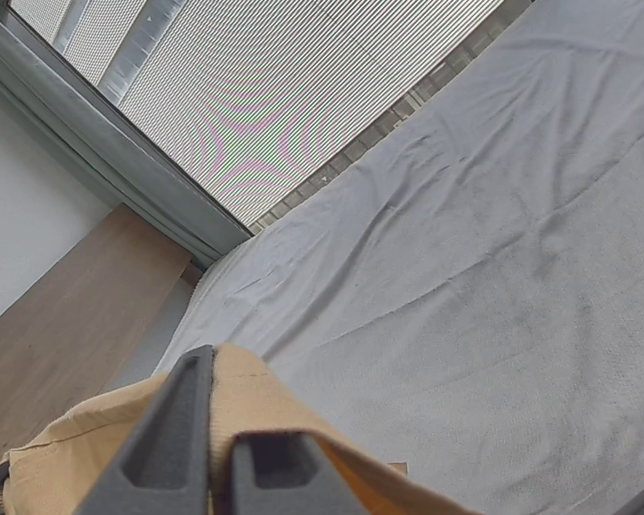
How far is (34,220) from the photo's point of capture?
3.439ft

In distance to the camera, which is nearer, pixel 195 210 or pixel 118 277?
pixel 118 277

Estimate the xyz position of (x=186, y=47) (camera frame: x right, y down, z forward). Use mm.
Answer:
(-462, -750, 1064)

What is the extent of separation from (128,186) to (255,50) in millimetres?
735

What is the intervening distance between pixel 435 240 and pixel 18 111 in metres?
1.644

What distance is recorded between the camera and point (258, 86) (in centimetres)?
114.0

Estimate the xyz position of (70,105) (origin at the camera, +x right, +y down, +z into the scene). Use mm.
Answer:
(-948, -551, 1039)

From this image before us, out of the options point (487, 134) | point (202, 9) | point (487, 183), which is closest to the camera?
point (487, 183)

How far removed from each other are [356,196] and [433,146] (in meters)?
0.237

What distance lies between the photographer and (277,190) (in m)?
1.388

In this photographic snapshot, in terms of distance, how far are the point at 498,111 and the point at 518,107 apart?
0.050 m

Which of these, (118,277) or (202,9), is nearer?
(202,9)

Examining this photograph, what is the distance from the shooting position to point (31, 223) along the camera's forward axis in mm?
1034

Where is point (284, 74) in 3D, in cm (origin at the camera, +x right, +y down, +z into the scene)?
(-10.4, -61.6, 110.8)

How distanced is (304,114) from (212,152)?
0.403 m

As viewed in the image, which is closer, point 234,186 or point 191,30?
point 191,30

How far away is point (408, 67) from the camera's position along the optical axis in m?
1.072

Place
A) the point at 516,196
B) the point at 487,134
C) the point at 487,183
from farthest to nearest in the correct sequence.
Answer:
the point at 487,134 > the point at 487,183 > the point at 516,196

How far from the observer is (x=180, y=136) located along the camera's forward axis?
1288mm

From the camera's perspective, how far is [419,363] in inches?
18.05

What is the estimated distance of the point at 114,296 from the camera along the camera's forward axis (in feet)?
3.710

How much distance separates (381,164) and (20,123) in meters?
1.507

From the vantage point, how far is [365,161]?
1054 mm
